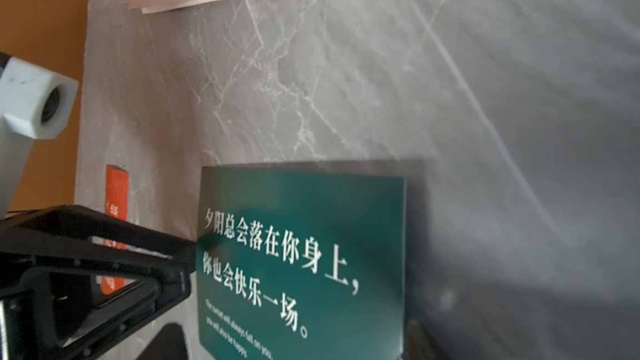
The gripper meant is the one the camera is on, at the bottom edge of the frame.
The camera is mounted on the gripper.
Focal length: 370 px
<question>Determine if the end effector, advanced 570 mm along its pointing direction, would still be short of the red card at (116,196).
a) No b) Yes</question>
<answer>a</answer>
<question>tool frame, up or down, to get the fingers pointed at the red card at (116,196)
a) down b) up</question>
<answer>a</answer>
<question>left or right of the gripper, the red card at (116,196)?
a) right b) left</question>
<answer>b</answer>
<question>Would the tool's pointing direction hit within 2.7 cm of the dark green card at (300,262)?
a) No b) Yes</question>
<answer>b</answer>
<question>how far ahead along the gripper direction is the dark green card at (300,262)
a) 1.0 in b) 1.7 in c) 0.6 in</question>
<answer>b</answer>
